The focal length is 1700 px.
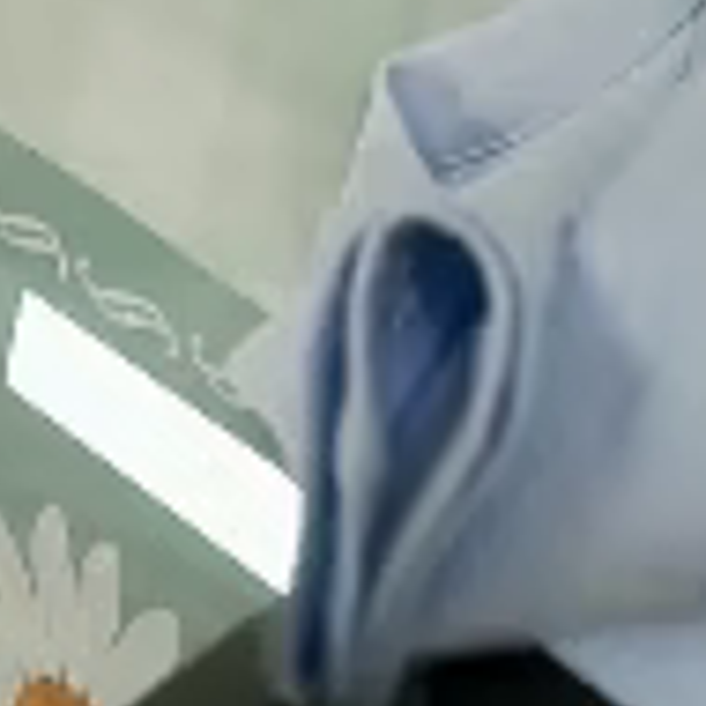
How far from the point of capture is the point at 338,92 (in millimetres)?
314

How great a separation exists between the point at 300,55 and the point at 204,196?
0.132ft

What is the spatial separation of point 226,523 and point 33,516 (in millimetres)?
67

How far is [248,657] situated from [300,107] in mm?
171

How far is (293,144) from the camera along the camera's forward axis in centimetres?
32.5

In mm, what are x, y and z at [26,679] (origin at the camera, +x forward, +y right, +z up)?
(420, -80, -80)

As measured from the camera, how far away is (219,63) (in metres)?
0.334

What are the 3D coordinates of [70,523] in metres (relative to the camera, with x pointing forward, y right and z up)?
(0.396, -0.065, -0.040)

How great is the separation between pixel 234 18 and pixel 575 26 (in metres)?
0.076

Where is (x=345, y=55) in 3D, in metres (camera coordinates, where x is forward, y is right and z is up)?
(0.312, -0.001, 0.055)

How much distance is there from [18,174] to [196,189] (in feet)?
0.190

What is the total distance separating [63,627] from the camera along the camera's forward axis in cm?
40.6

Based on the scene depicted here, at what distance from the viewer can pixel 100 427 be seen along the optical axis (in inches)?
15.01

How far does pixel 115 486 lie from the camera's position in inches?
15.02

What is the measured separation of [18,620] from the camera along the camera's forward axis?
1.369 ft

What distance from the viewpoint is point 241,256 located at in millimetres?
340

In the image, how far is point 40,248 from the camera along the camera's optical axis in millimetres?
383
